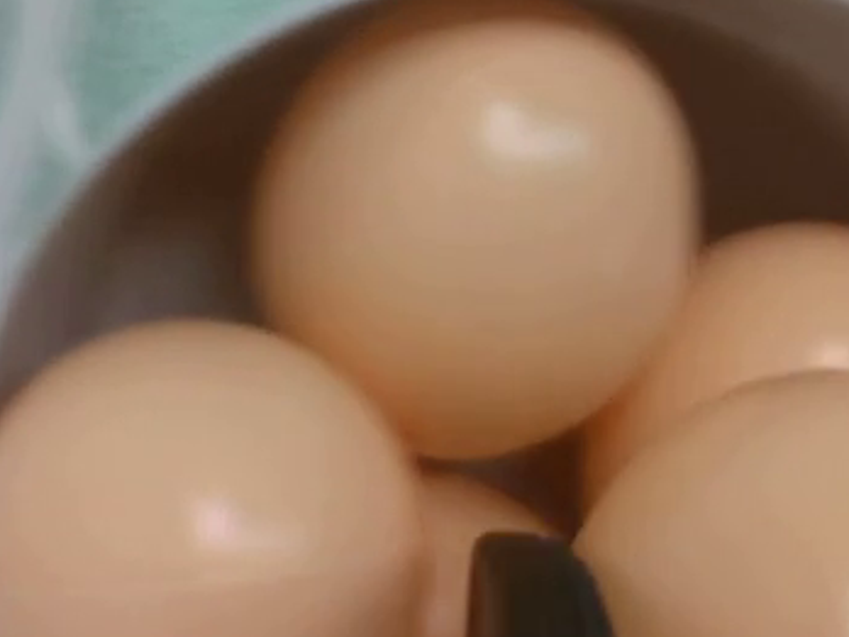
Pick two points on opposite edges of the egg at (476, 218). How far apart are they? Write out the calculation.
Real size ≈ 3.9 cm
Edges: (344, 369), (629, 44)
Size in pixels = √((629 − 344)² + (369 − 44)²) = 432 px
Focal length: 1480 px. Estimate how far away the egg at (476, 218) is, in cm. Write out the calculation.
Distance = focal length × real size / size in pixels = 1480 × 3.9 / 432 = 13.4 cm
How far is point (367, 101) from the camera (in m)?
0.13
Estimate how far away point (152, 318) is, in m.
0.18
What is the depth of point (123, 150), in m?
0.17
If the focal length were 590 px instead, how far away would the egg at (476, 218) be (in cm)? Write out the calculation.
Distance = focal length × real size / size in pixels = 590 × 3.9 / 432 = 5.3 cm
